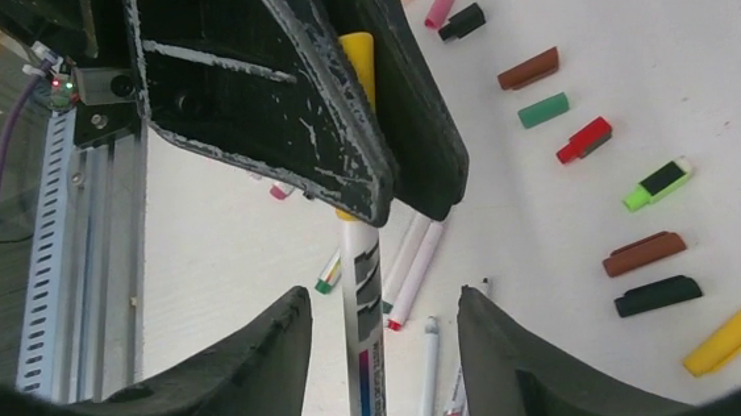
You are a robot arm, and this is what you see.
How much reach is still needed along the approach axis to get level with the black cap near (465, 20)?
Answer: 269 millimeters.
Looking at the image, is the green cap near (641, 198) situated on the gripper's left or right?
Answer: Right.
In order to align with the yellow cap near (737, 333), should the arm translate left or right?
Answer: Right.
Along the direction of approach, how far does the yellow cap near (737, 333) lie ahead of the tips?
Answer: 42 millimeters.
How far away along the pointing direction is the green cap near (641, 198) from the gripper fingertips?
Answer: 119 millimeters.
